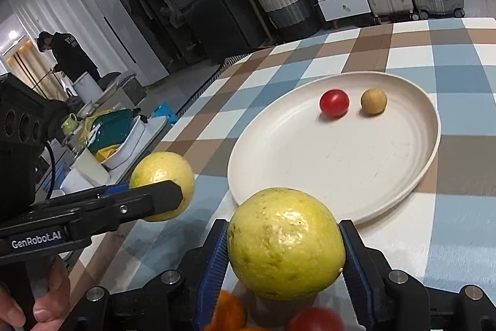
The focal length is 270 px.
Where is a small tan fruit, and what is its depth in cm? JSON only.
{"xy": [372, 100], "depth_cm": 24.6}
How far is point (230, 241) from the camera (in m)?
0.107
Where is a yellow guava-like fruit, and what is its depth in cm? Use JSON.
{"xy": [285, 242], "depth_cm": 9.5}
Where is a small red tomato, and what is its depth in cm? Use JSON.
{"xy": [333, 102], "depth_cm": 26.5}
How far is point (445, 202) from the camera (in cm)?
16.3
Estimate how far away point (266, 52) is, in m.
0.559
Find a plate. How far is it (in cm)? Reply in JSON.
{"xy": [314, 165], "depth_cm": 24.3}
